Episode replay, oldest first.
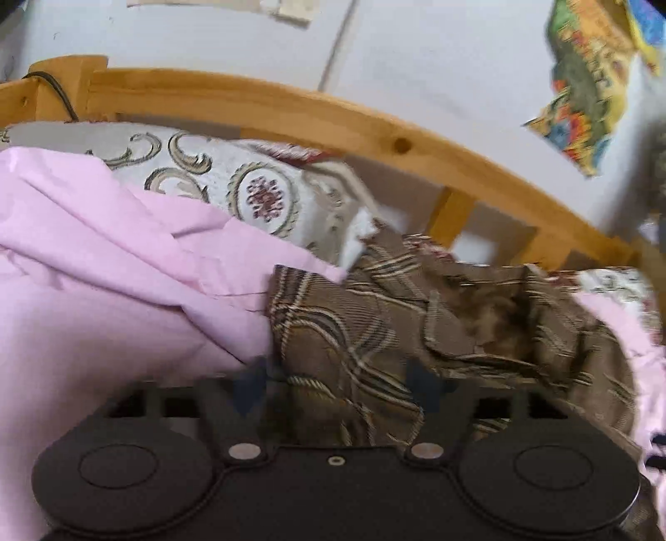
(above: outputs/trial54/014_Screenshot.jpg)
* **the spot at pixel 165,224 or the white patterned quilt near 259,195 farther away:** the white patterned quilt near 259,195
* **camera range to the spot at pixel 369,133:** 32 centimetres
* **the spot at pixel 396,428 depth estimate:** 16 centimetres
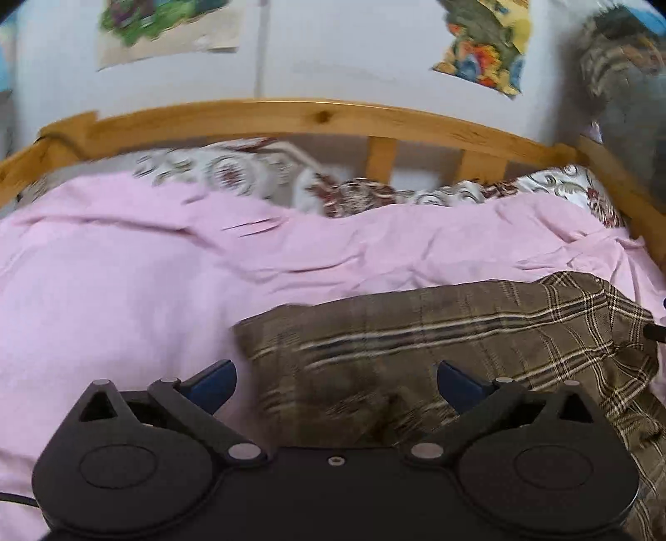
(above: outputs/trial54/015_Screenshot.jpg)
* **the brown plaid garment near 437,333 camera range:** 27 centimetres
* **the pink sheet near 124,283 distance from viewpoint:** 18 centimetres
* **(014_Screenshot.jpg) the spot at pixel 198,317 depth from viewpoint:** 14 centimetres
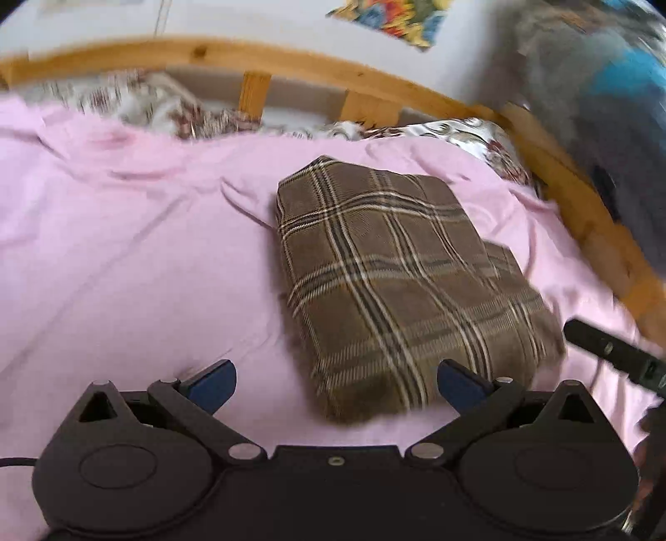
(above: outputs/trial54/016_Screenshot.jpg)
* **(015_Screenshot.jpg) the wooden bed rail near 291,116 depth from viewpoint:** 43 centimetres
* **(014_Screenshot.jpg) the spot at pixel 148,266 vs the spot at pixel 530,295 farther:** the spot at pixel 530,295
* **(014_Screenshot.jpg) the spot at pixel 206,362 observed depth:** 14 centimetres
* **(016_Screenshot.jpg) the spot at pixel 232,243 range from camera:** 27 centimetres
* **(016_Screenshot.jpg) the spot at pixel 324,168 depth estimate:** 29 centimetres
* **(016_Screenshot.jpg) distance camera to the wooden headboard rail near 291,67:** 44 centimetres
